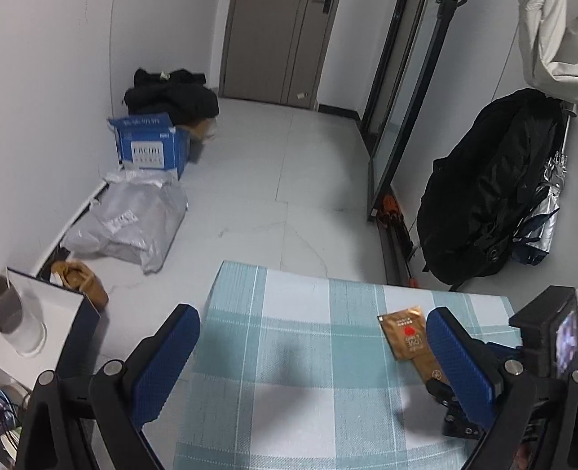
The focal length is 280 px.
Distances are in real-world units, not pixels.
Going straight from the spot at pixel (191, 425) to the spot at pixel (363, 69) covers 230.3 cm.
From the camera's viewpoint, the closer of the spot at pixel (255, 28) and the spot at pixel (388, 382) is the spot at pixel (388, 382).
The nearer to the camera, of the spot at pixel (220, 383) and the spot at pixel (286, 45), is the spot at pixel (220, 383).
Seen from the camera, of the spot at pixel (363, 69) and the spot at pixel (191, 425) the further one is the spot at pixel (363, 69).
